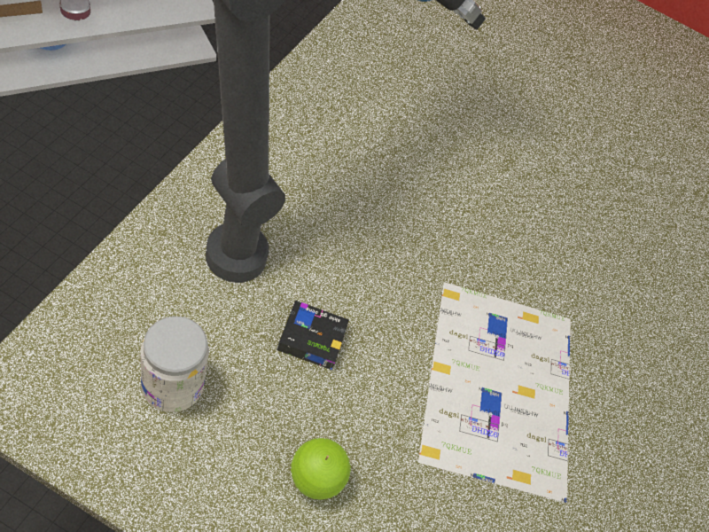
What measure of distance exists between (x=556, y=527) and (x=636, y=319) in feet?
1.284

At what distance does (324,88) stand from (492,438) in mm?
679

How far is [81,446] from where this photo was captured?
0.921 m

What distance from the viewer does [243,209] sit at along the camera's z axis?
3.114 ft

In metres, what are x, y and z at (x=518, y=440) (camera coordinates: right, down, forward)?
(0.229, 0.242, 1.060)

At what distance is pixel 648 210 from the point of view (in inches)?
54.10

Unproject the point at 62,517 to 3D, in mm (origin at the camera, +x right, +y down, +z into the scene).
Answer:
(-637, 548, 1660)

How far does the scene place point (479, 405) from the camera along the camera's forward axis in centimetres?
107.6

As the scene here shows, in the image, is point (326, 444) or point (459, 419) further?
point (459, 419)

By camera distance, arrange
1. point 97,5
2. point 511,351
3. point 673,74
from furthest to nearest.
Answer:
point 97,5 → point 673,74 → point 511,351

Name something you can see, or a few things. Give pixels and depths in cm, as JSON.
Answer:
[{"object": "jar", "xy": [174, 363], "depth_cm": 87.8}]

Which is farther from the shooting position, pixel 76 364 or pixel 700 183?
pixel 700 183

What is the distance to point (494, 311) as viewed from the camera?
117.2 cm

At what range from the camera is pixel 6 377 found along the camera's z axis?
0.946 meters

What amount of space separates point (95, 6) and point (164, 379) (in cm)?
176.7

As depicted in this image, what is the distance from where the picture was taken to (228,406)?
0.991 m

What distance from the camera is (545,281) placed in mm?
1228

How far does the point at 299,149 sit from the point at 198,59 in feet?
4.552
